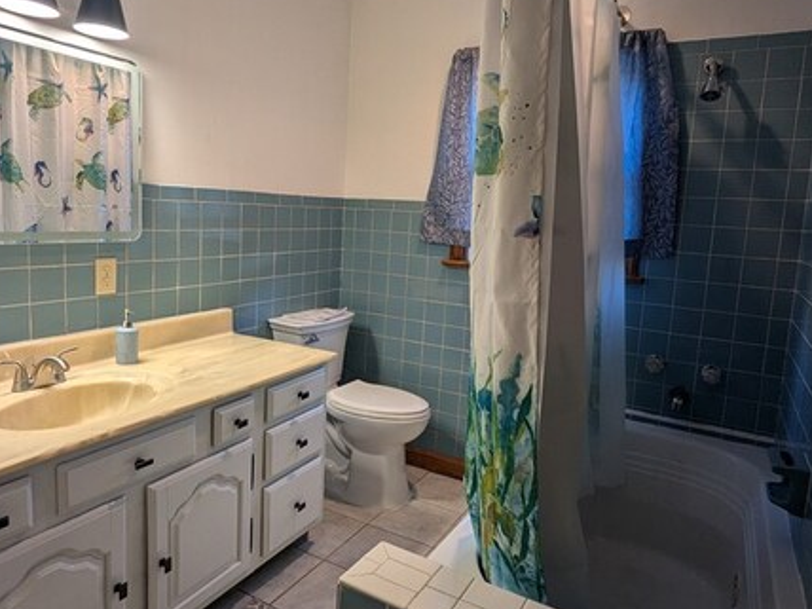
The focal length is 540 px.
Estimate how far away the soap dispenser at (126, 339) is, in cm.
177.7
